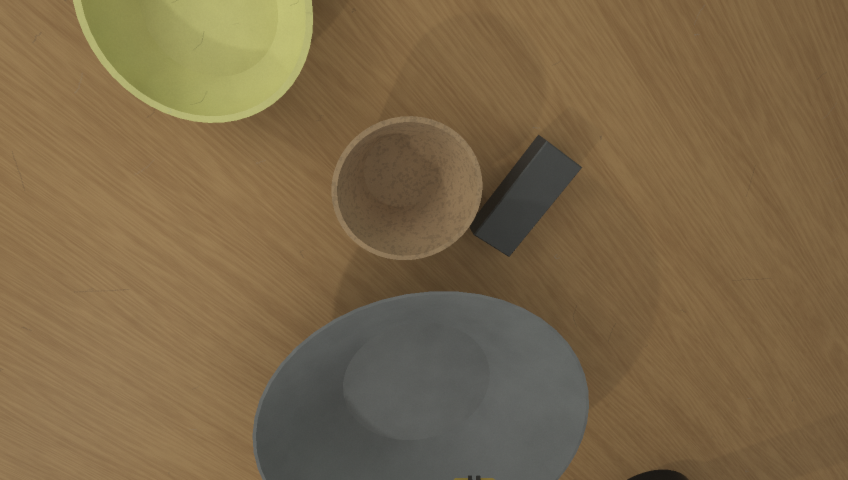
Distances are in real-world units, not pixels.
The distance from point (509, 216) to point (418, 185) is 2.3 inches.
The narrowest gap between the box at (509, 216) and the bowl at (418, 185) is 1.0 inches.
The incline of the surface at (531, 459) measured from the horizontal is 45 deg.
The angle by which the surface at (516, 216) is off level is 0 deg.
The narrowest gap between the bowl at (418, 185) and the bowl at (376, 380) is 0.8 inches.
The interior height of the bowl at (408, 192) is 1.5 inches.
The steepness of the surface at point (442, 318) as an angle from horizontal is 42 deg.
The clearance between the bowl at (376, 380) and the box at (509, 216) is 1.4 inches.
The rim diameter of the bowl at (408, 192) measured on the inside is 2.9 inches.
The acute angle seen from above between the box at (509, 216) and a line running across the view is 54 deg.
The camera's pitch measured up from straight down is 26 deg.
